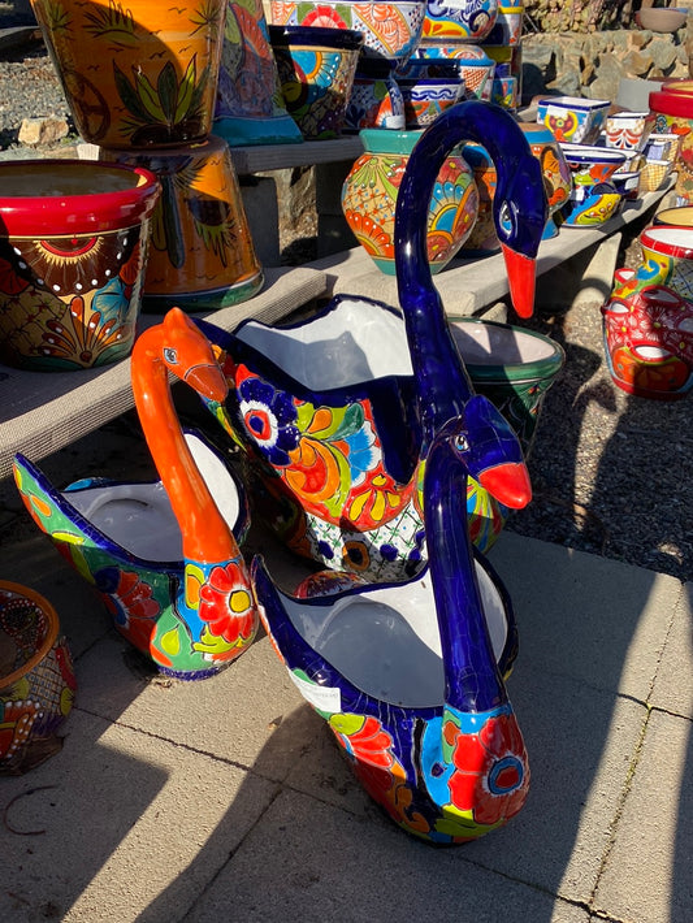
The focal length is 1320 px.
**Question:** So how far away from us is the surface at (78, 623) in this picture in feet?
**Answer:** Close to 5.9 ft.

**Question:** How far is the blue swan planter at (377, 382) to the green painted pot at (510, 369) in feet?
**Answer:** I'd say 0.8 ft.

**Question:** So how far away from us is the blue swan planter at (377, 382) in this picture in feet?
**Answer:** It's 5.8 ft away.

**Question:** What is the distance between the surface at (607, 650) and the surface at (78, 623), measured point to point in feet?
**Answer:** About 2.4 ft.

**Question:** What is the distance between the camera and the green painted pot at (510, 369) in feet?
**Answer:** The green painted pot at (510, 369) sits about 6.3 ft away.

